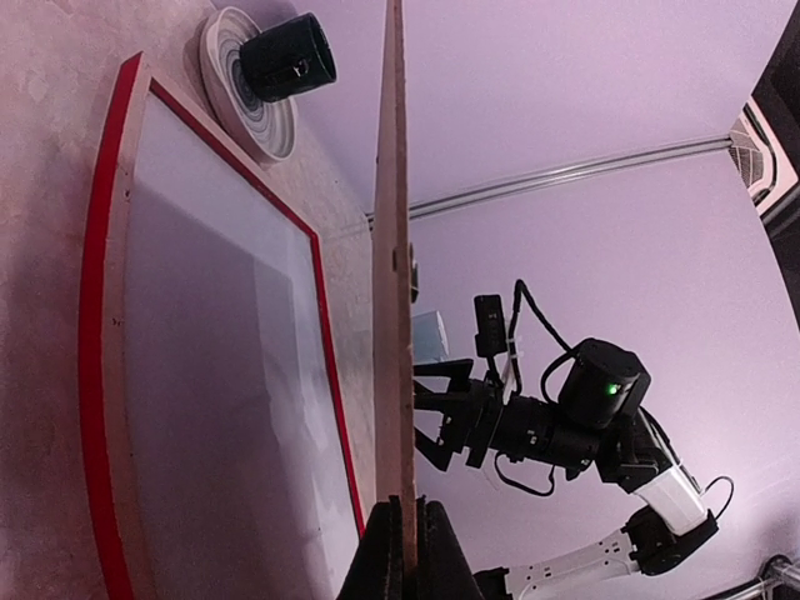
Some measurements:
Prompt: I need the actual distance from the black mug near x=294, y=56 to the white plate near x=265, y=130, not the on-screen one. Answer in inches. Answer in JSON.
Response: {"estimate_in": 3.7}

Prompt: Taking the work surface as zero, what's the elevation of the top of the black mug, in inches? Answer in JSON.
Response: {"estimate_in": 3.8}

